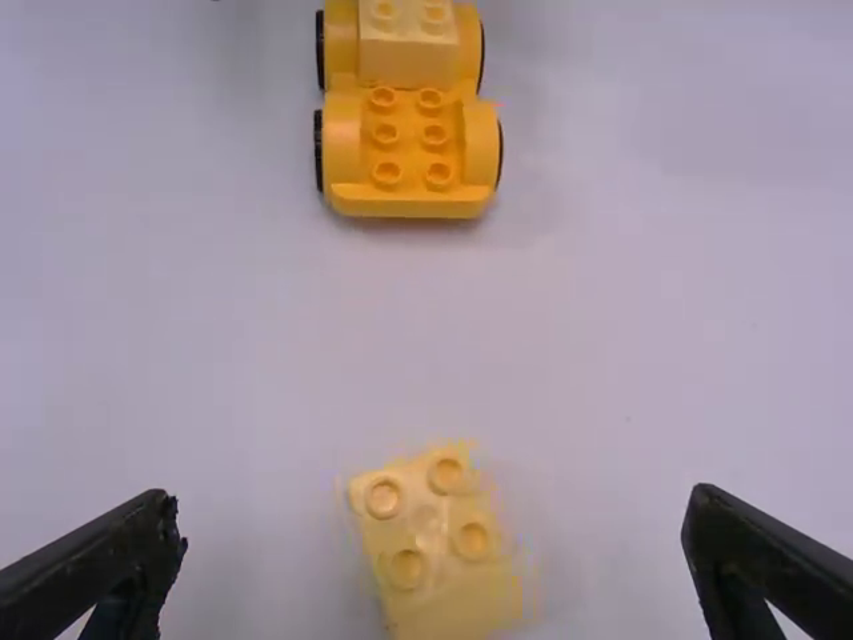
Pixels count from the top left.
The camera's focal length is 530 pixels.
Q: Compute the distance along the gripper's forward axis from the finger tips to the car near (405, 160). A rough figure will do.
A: The car near (405, 160) lies ahead of the gripper tips, along the gripper axis, by 10 cm.
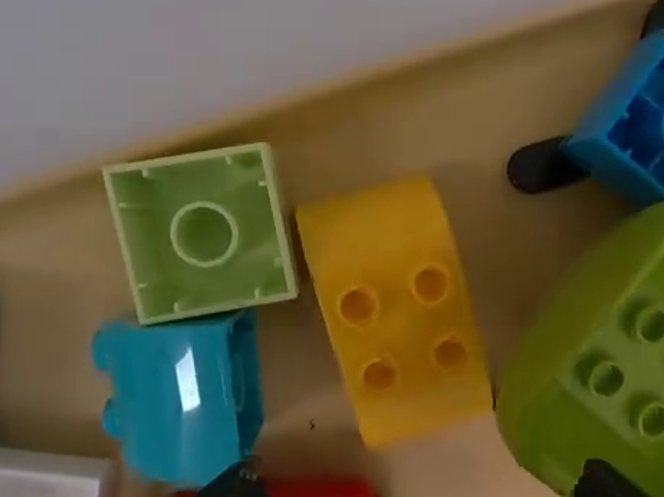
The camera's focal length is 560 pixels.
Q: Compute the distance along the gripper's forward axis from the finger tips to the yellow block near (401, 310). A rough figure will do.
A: The yellow block near (401, 310) lies ahead of the gripper tips, along the gripper axis, by 4 cm.
